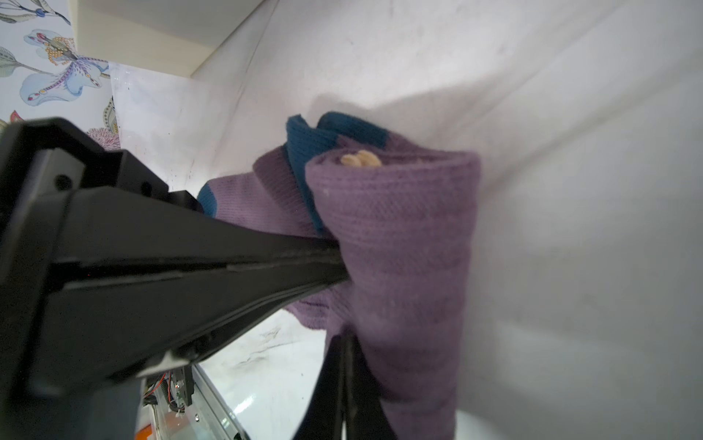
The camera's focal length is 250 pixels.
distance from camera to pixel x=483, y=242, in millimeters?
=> ~75 mm
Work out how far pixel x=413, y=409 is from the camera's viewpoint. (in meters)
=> ~0.072 m
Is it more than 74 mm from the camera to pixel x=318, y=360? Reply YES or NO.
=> YES
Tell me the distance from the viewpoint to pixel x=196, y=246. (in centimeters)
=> ~7.0 cm
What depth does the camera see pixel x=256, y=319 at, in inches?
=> ~3.8 in
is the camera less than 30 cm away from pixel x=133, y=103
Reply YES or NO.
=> NO
